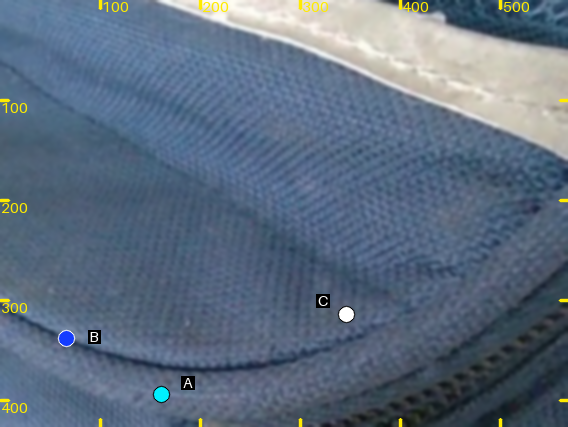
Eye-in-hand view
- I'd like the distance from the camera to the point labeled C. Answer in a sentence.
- Measured from the camera, the point labeled C is 8.5 centimetres away.
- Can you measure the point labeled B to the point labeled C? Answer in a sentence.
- distance from the point labeled B to the point labeled C is roughly 3.6 centimetres
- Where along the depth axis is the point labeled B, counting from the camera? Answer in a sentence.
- The point labeled B sits 9.7 centimetres from the camera.
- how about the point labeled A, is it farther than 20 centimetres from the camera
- No
